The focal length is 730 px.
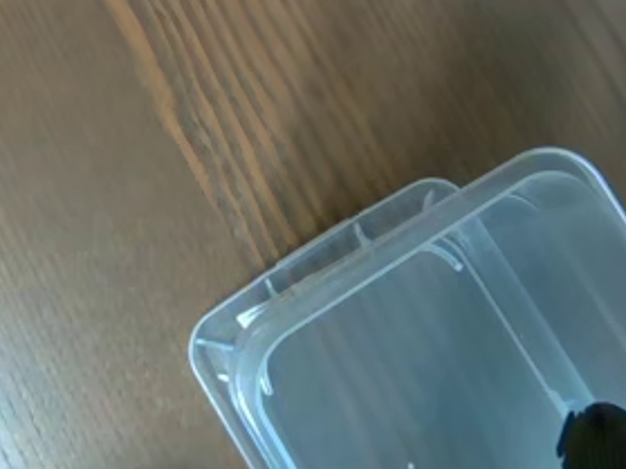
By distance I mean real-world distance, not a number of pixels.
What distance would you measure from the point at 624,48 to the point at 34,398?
1.055 feet

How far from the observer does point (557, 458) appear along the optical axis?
341mm

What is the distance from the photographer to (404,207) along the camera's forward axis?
0.334 m

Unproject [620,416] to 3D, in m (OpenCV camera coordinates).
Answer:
(0.037, 0.022, 0.094)

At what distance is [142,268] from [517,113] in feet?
0.623

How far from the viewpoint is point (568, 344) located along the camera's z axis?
343 millimetres

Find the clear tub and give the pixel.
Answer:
[463,371]

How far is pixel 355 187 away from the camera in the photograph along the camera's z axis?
33.1cm

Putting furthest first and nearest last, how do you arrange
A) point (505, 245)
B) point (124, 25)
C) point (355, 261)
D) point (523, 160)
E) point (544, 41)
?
point (544, 41), point (505, 245), point (124, 25), point (355, 261), point (523, 160)

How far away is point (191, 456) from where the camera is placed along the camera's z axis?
0.989ft

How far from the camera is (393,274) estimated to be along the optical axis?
1.074 ft

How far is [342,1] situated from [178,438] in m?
0.208

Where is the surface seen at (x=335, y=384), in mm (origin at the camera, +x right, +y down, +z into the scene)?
(8, 63, 317)

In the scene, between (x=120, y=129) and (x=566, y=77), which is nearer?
(x=120, y=129)

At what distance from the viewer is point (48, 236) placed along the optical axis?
0.963 feet

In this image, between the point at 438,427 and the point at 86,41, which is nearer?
the point at 86,41

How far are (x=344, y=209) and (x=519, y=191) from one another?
0.103 m

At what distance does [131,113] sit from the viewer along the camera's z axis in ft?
1.007
